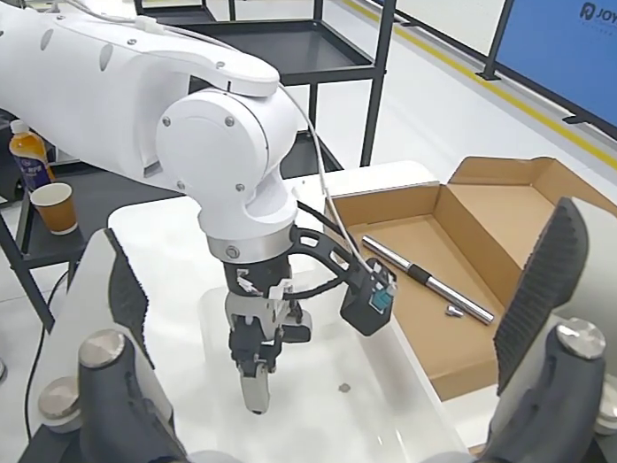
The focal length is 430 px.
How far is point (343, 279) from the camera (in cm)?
36.8
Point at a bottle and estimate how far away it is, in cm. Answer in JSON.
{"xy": [26, 145], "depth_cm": 79.2}
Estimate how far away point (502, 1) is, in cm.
239.0
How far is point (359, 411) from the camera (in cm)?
45.3
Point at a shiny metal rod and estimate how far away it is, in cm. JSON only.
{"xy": [412, 272], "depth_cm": 60.0}
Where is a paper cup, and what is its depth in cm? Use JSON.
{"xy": [54, 200], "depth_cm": 77.4}
